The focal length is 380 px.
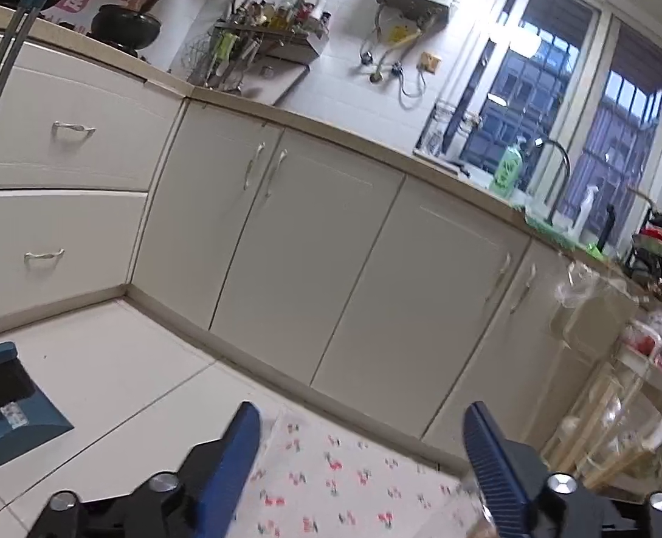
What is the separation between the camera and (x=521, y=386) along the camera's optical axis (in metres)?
0.956

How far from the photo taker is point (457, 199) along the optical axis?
97.3 centimetres

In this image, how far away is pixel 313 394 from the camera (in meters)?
1.144

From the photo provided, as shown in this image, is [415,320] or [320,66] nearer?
[415,320]

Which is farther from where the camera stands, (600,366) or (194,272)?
(194,272)

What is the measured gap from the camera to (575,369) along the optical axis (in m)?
0.876

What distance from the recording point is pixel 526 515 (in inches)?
2.33

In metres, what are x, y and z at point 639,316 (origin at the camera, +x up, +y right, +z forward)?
(-0.104, 0.852, 0.772)

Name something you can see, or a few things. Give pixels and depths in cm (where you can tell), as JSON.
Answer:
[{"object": "cabinets", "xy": [302, 258], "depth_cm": 110.5}, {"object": "window", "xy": [575, 118]}, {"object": "bench", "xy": [314, 531], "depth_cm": 21.9}]

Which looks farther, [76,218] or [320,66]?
[320,66]

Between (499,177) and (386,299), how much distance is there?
879 millimetres

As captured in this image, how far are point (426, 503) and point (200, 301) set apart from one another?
41.96 inches

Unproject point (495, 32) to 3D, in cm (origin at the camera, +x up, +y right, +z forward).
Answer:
(121.4, 77.6, 146.9)

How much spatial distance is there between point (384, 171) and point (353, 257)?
261 mm

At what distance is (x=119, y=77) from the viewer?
2.676 feet

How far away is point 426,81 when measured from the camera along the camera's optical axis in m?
1.491

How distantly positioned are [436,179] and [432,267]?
246 millimetres

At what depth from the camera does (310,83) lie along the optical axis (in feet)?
5.200
